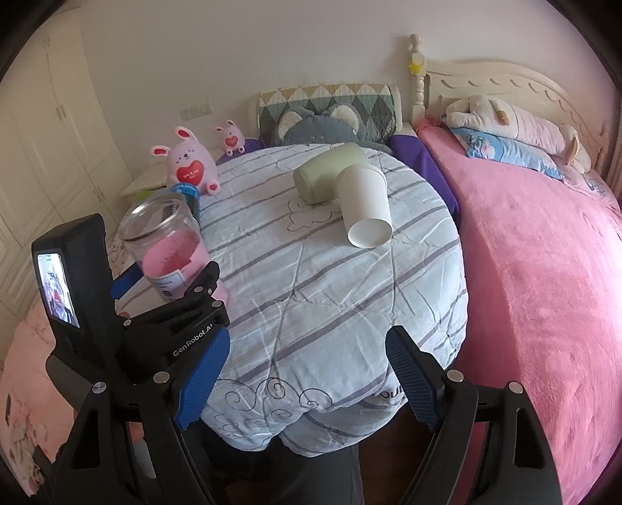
the spot at pixel (131, 143) depth from viewpoint ... 54.6 inches
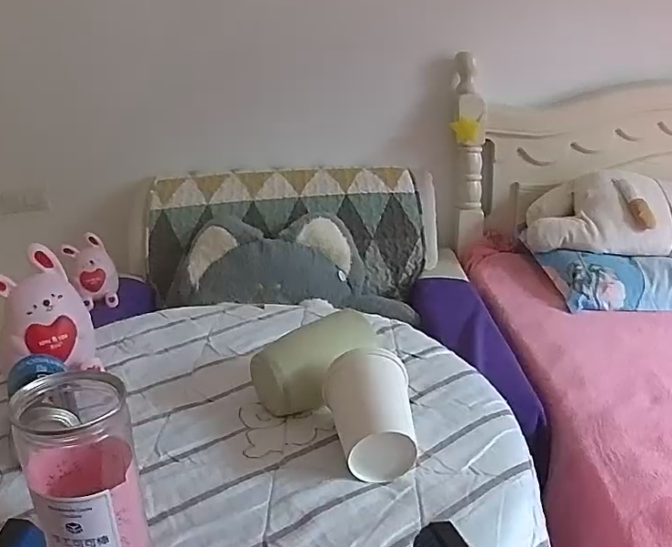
the spot at pixel (325, 506) depth from viewpoint ... 14.7 inches
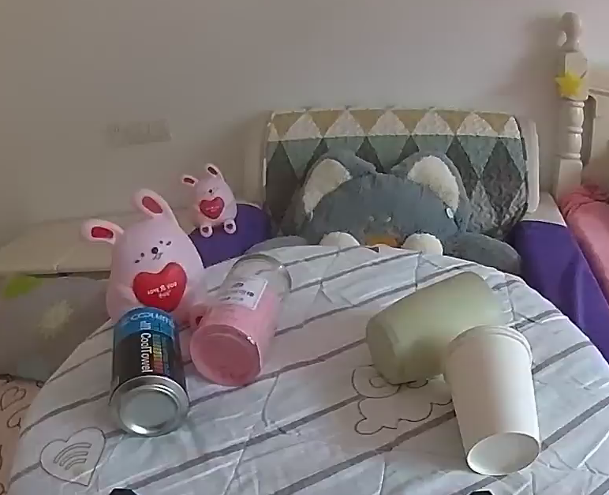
the spot at pixel (58, 332) depth from viewpoint ... 45.0 inches
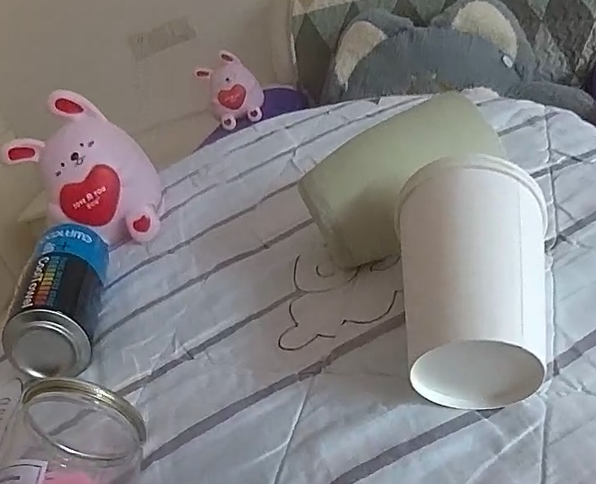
the spot at pixel (198, 339) depth from viewpoint ... 11.5 inches
